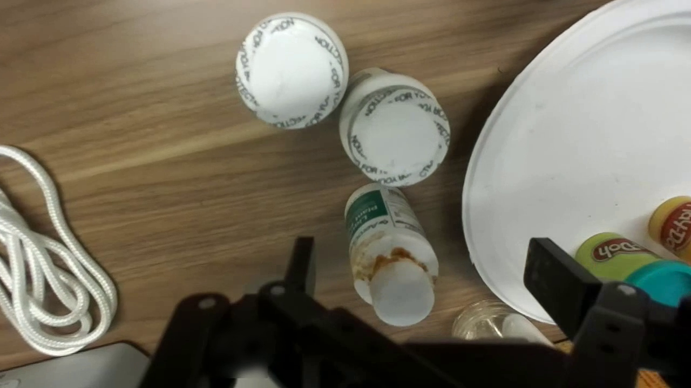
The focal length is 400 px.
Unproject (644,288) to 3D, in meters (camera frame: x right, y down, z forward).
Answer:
(0.168, 0.052, 0.224)

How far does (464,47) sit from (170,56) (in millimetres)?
163

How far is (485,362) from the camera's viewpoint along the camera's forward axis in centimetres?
8.9

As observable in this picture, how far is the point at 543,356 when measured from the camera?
0.091m

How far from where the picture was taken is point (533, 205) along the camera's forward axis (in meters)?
0.259

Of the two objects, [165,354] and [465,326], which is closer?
[165,354]

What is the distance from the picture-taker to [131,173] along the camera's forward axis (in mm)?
239

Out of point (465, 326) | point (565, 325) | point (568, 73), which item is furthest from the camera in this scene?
point (465, 326)

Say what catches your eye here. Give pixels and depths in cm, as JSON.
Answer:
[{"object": "green-labelled bottle", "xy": [389, 236], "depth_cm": 18.2}]

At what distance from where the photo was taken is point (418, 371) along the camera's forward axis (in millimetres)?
75

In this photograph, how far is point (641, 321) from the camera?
0.095 metres

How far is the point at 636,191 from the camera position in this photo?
26.0 centimetres

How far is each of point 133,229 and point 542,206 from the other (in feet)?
0.868

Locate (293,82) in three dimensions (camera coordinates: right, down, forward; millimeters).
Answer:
(-20, -42, 145)

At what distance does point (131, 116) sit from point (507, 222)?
24.0 centimetres

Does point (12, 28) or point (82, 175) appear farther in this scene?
point (82, 175)

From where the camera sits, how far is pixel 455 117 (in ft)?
0.778

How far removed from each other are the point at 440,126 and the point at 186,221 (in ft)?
0.575
